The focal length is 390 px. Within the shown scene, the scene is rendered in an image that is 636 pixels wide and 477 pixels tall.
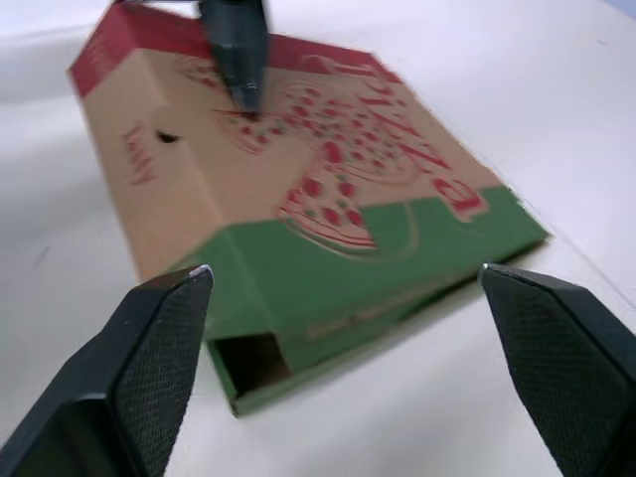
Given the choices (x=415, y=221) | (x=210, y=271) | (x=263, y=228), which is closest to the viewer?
(x=210, y=271)

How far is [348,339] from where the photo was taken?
0.623 feet

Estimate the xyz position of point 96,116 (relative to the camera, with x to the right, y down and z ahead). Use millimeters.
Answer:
(-115, -63, 198)

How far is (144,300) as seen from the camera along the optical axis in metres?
0.07

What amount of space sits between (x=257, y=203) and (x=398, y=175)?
10.9 cm

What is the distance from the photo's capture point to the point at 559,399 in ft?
0.23

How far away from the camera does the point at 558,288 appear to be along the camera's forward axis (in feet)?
0.25

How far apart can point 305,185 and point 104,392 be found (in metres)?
0.14

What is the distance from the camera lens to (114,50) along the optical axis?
194 millimetres

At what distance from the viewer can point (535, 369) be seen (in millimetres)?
79

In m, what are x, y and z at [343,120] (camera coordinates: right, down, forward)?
(0.015, -0.075, 0.246)

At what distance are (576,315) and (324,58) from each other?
0.27 m

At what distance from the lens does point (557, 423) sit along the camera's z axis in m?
0.07

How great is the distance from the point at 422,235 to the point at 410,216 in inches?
0.51

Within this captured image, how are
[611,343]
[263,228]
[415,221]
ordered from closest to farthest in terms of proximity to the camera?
[611,343] < [263,228] < [415,221]

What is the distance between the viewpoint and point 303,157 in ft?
0.66

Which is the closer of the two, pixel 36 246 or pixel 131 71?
pixel 131 71

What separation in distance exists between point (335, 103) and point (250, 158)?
0.328 feet

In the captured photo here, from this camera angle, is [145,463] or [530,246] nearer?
[145,463]

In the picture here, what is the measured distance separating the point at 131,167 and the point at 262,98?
3.11 inches

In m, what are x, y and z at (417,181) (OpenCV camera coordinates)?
(0.062, -0.037, 0.246)

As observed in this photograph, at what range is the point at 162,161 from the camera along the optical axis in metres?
0.17

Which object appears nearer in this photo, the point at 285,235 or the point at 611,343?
the point at 611,343
